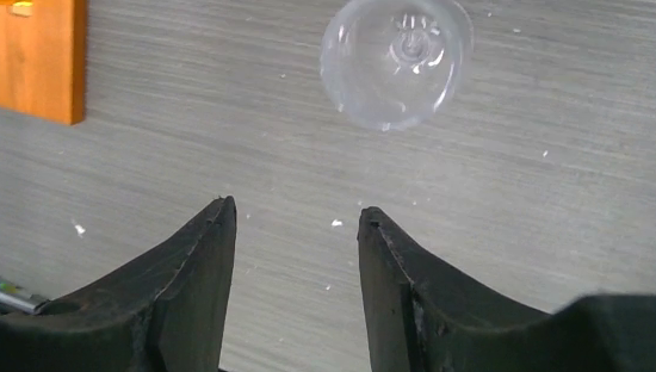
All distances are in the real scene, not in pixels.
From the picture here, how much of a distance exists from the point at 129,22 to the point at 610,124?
394 millimetres

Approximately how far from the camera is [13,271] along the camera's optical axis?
22.61 inches

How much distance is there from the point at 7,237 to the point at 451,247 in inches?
18.81

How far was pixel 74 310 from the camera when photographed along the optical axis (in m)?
0.068

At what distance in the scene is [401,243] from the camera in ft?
0.355

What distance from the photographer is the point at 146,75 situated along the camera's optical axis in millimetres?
452

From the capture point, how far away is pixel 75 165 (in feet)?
1.656

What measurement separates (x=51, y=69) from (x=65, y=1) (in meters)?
0.064

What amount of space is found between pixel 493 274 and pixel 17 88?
46.1 centimetres

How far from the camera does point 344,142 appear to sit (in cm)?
42.0

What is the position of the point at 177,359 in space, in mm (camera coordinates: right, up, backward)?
(-23, -26, -79)

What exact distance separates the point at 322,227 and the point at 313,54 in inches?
5.77

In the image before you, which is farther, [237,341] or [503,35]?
[237,341]

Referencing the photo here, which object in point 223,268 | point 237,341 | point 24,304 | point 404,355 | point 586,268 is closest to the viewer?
point 404,355

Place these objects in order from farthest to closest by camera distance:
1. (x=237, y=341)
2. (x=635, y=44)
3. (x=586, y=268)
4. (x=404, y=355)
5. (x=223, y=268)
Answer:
1. (x=237, y=341)
2. (x=586, y=268)
3. (x=635, y=44)
4. (x=223, y=268)
5. (x=404, y=355)

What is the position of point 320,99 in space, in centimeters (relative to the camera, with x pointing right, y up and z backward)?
(-0.7, 7.0, -41.5)

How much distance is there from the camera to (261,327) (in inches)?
19.57

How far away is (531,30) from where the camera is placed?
35.8 centimetres

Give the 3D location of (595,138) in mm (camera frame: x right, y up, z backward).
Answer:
(188, 34, -368)

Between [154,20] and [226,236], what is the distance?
0.364 meters

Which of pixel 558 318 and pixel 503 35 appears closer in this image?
pixel 558 318

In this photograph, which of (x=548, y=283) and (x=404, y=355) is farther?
(x=548, y=283)

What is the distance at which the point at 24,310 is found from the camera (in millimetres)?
572
